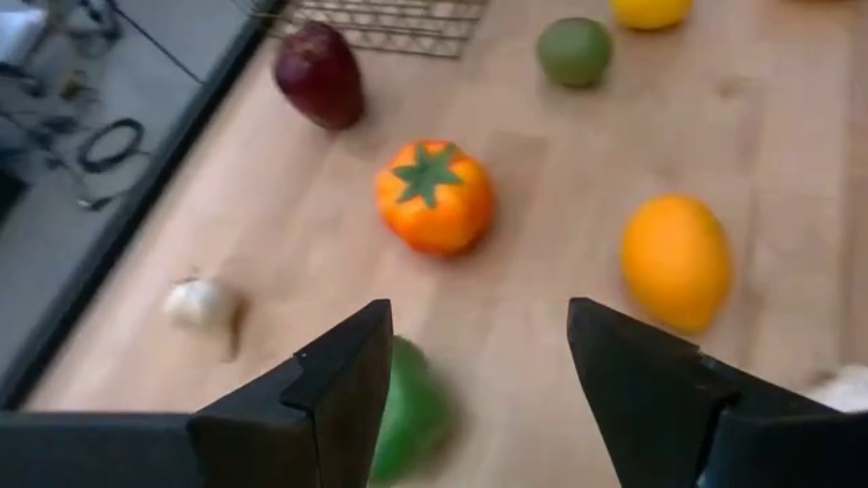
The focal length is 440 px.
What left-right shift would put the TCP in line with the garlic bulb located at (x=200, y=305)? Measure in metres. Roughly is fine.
0.18 metres left.
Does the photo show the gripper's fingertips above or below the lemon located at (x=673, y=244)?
Below.
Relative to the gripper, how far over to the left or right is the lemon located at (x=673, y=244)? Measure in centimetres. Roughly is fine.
12 centimetres right.
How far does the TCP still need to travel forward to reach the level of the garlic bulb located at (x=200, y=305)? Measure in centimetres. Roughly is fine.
Approximately 18 centimetres.
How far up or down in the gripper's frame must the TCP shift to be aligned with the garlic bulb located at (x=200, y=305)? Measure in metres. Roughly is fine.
0.09 metres down.
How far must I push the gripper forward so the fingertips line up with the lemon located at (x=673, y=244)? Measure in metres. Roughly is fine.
Approximately 0.13 metres.
